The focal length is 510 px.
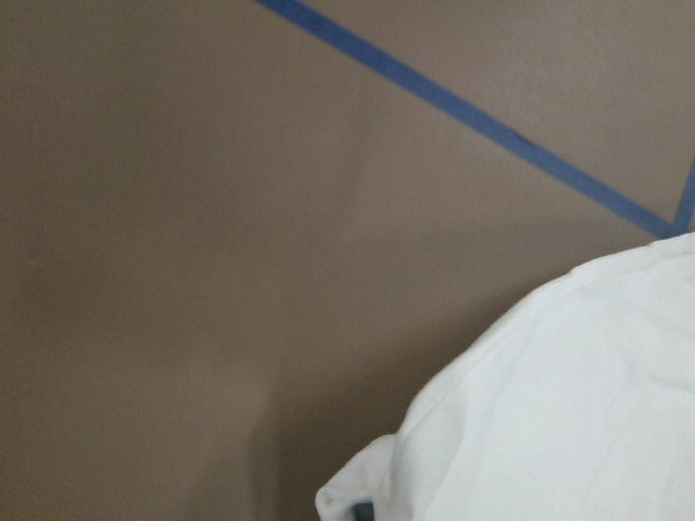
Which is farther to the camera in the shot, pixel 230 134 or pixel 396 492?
pixel 230 134

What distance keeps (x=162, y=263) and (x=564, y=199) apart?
0.189 metres

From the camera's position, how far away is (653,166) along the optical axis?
263 mm

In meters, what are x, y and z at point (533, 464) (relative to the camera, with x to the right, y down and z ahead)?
(0.077, 0.084, 0.210)

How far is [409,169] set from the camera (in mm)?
231

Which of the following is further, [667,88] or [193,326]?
[667,88]

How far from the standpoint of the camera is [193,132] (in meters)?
0.210

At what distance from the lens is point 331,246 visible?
21.9 centimetres

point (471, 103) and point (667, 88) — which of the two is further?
point (667, 88)

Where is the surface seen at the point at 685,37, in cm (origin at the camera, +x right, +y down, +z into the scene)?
(18.8, -12.6, 28.0)

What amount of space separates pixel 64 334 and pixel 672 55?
32.9cm

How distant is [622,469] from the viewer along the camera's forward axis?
0.227 meters

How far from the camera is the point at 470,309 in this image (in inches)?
9.06

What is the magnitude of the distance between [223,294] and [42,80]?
110mm

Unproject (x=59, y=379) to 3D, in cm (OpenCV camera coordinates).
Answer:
(-10.8, 4.4, 18.9)

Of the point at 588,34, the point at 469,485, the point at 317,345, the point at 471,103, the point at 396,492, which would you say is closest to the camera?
the point at 396,492

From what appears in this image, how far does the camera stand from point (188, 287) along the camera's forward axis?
203mm

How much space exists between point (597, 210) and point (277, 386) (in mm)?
178

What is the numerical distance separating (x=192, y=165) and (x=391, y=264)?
9.4cm

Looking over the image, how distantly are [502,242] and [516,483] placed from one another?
10.5cm

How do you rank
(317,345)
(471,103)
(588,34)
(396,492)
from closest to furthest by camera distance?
(396,492), (317,345), (471,103), (588,34)

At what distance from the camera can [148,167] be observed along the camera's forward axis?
0.205 meters

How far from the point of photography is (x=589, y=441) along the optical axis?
0.728 feet
